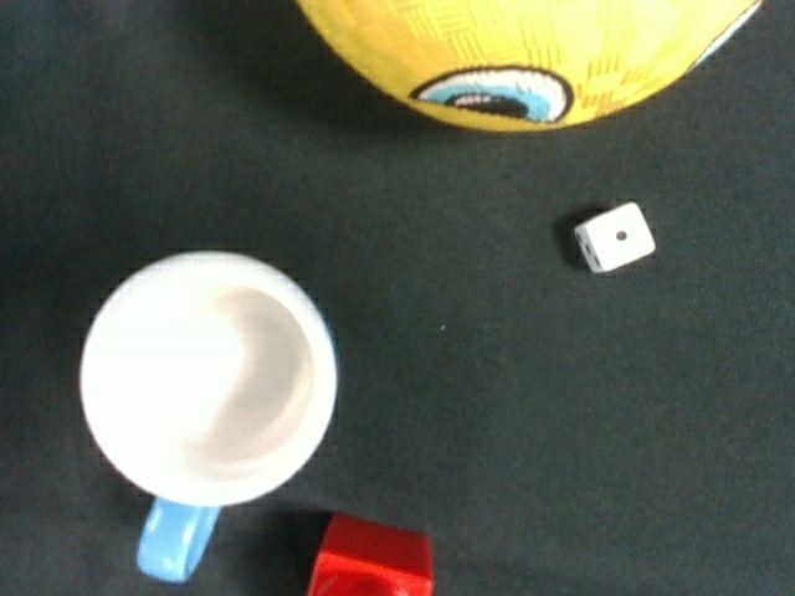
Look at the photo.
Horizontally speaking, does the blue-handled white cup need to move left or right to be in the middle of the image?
Right.
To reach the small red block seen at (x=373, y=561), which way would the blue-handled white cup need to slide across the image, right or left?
Right.
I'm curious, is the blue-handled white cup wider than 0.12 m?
No.
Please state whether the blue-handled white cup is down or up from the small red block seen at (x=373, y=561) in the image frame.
Up.
